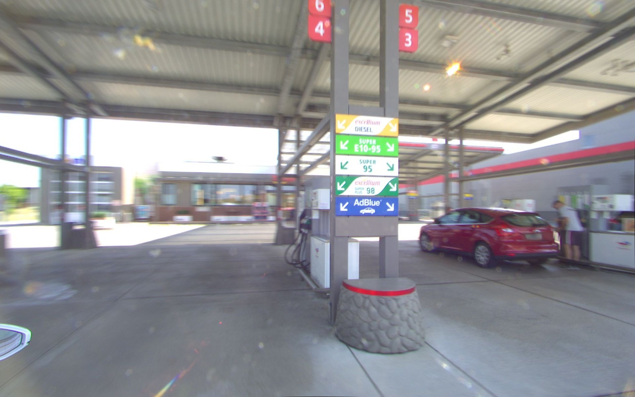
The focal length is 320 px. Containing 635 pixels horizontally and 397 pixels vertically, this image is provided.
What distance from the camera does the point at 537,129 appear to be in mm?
15282

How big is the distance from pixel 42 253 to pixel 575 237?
14177 millimetres

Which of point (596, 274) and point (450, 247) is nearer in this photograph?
point (596, 274)

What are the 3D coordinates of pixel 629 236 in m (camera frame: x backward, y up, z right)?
(-7.18, -0.68, 6.89)

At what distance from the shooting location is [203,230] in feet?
60.8

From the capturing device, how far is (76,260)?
8.42 metres

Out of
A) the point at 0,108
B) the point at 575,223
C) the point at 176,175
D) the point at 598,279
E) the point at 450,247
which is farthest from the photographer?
the point at 176,175

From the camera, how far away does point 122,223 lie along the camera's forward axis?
64.9 feet

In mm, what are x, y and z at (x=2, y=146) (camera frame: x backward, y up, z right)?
(-6793, 1161, -6609)

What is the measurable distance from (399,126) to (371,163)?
621 millimetres

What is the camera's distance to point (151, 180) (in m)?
24.3

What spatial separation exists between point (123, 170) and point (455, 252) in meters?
22.1

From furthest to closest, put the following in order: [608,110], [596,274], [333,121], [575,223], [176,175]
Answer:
[176,175] → [608,110] → [575,223] → [596,274] → [333,121]

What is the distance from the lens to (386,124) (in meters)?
4.26

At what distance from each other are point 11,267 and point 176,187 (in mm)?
17748

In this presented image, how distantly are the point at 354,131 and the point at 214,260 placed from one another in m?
5.97

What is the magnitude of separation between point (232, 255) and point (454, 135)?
10.1 metres

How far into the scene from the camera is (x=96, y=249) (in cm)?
1042

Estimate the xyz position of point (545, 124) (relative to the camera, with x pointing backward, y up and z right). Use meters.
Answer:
(-14.66, 3.48, 10.28)

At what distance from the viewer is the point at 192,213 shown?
81.8ft

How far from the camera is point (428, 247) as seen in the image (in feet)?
34.0

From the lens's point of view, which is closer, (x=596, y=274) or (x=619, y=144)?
(x=596, y=274)

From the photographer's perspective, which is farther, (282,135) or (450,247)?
(282,135)
